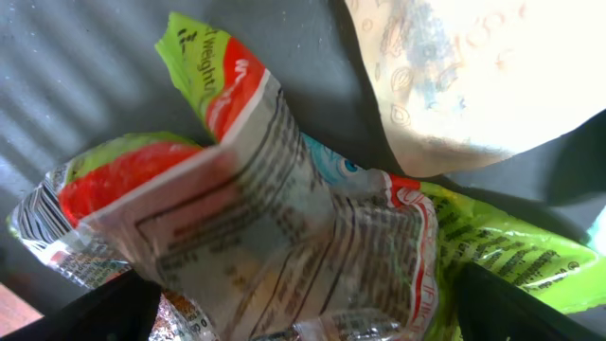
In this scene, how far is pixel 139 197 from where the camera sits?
2.56 inches

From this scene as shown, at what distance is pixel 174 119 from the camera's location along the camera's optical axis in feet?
0.318

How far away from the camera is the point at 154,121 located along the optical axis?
9.8 centimetres

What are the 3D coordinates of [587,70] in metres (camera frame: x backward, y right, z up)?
(-0.056, 0.052, 0.018)

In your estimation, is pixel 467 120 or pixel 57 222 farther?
pixel 57 222

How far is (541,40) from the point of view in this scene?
5.5cm

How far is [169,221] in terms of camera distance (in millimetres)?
66

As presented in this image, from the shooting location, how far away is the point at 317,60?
3.33 inches

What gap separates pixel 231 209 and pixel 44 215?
0.066m

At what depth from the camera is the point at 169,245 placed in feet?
0.219

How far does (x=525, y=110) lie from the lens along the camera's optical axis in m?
0.062

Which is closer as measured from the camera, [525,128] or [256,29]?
[525,128]

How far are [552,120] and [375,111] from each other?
40 millimetres

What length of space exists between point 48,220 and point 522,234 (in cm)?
13.3

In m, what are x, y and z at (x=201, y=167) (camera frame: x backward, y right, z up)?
(-0.064, -0.021, 0.001)

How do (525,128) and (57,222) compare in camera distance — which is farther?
(57,222)

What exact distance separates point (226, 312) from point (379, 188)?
0.158ft

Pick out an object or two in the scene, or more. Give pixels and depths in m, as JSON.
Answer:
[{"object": "pale printed pouch", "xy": [454, 77], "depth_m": 0.063}]
